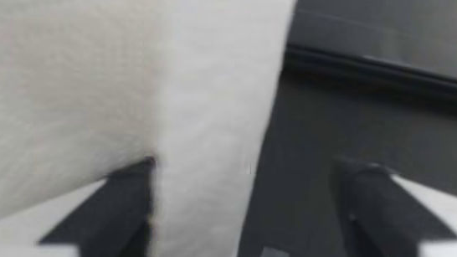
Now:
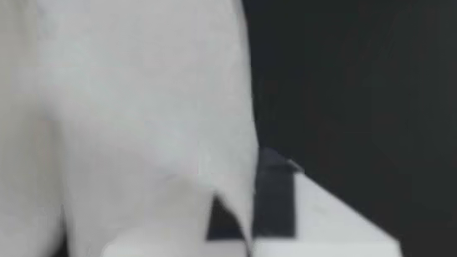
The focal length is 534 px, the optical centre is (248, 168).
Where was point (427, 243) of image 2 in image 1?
out of view
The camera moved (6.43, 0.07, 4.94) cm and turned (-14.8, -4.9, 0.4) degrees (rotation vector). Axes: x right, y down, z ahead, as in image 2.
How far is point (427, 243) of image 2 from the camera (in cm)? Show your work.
Match in image 1: out of view, so can't triangulate
Depth by eye ≈ 29.6 cm
